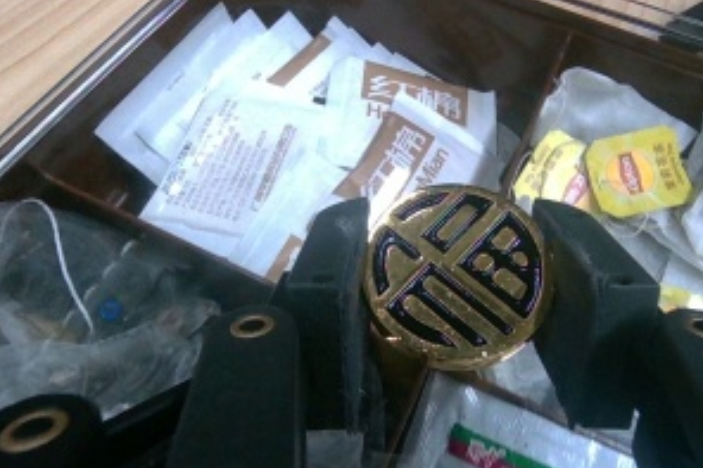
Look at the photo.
**Question:** In pixel coordinates where y counts downward from the top row, which of the small packet located at [640, 184] or the round gold-and-black patterned disc has the larger y value?
A) the small packet
B) the round gold-and-black patterned disc
**Answer:** B)

**Question:** If the camera had to dodge the small packet located at [640, 184], which way should it dodge, right or left?
A) right
B) left
**Answer:** B)

**Question:** If the round gold-and-black patterned disc tows the small packet located at [640, 184] behind it, which way is the pair heading in the image, left or right?
A) right
B) left
**Answer:** B)

**Question:** Under the rule 'ignore the small packet located at [640, 184] unless it is the farther of it and the round gold-and-black patterned disc from the lens', is the small packet located at [640, 184] ignored?
A) no
B) yes
**Answer:** A)

**Question:** For a loop over y counting down from height-1 in top-left-origin pixel coordinates, which is reached first, the small packet located at [640, 184] or the round gold-and-black patterned disc?
A) the round gold-and-black patterned disc
B) the small packet
**Answer:** A)

**Question:** If this were one lens of a stereo pair, which would show the smaller disparity between left and right images: the round gold-and-black patterned disc or the small packet located at [640, 184]?
A) the small packet
B) the round gold-and-black patterned disc
**Answer:** A)

